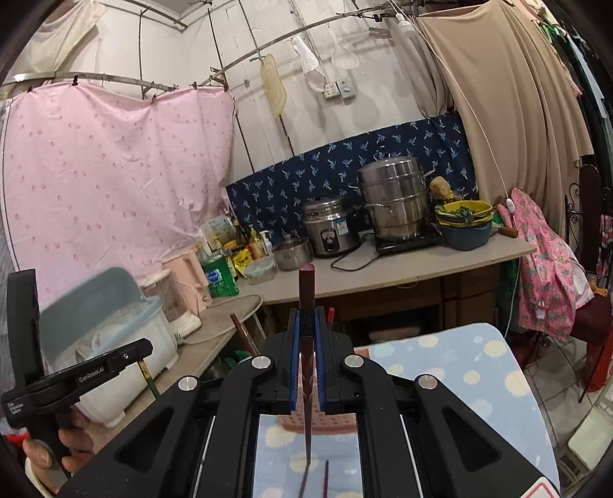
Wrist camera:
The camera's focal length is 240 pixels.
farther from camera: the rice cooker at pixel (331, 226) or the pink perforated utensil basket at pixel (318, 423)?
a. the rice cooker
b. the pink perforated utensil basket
a.
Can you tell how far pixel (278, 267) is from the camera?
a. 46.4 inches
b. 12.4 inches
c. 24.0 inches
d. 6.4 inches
a.
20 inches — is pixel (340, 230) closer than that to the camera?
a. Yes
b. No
b.
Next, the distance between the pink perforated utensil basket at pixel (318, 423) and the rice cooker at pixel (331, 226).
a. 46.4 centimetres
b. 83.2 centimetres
b.
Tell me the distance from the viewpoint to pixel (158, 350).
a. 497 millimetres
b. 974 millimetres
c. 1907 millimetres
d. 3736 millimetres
a.
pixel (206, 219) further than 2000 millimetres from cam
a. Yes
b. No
b.
